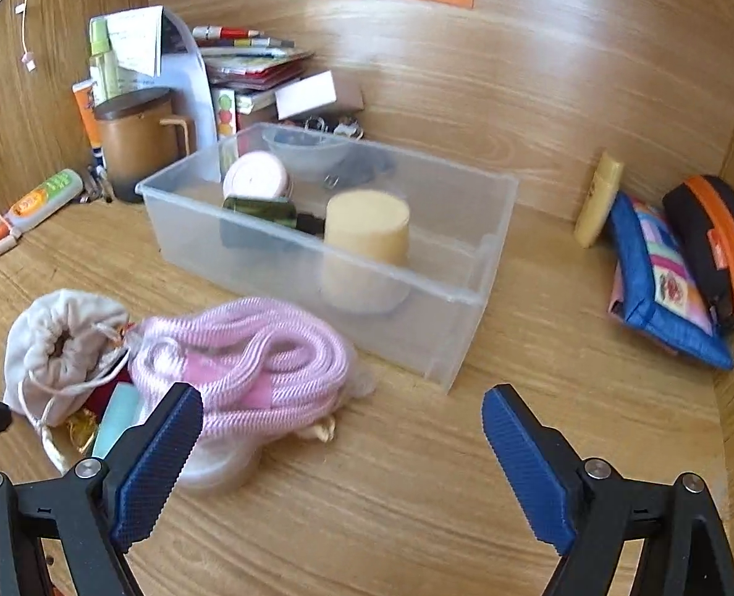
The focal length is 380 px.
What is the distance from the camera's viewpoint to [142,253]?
0.981 ft

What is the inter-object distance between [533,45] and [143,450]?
1.393 feet

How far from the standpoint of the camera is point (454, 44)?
0.326 meters

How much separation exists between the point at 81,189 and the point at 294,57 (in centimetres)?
30.7

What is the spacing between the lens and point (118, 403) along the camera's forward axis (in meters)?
0.164

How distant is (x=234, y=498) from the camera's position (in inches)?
6.49

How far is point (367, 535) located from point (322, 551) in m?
0.023

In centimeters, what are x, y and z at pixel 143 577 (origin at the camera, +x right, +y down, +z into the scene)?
(-10.4, 13.7, 12.3)

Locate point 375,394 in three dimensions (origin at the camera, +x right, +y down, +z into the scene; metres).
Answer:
(0.006, 0.057, 0.222)

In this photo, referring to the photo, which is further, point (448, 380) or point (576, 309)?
point (576, 309)

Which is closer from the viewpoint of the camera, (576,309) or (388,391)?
(388,391)

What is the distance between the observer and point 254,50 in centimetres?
33.8

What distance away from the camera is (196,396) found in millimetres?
103

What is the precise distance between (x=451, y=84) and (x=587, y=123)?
0.496ft

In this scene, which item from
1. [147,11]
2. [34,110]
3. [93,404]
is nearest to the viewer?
[93,404]

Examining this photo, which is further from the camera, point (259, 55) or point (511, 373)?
point (259, 55)

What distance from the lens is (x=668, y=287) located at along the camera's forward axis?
22.6 cm

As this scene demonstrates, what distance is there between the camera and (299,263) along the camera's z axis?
0.697ft

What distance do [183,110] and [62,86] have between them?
205 millimetres

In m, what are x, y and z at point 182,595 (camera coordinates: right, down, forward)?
(-0.082, 0.140, 0.122)

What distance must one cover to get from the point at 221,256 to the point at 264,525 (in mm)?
173

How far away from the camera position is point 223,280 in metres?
0.266

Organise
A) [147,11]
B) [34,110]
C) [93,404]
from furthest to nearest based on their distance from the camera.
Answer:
[34,110] > [147,11] > [93,404]
